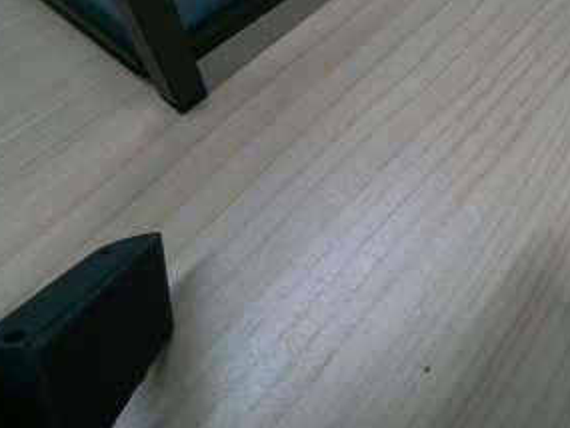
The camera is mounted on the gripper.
Q: Tell me the distance from the viewpoint to the spot at pixel (453, 89). (Unit: mm)
A: 63mm
Q: If I'm looking through this camera, how far away is the spot at pixel (67, 99) in mm?
A: 68mm
Q: Quick check: how far is the spot at pixel (45, 161) from the spot at pixel (67, 99) in mm?
A: 11mm
Q: depth from camera for the spot at pixel (407, 129)
(Unit: mm)
A: 60mm
Q: Please determine how far apart the spot at pixel (407, 129) and the spot at pixel (213, 59) are. (Unit: mm)
A: 32mm
Q: the depth at the spot at pixel (45, 161) in mm?
A: 63mm
Q: Please report the distance between the lens and the spot at pixel (63, 25). (Unit: mm)
A: 77mm
Q: Need depth of the spot at pixel (213, 59) from the camera. (Unit: mm)
A: 70mm
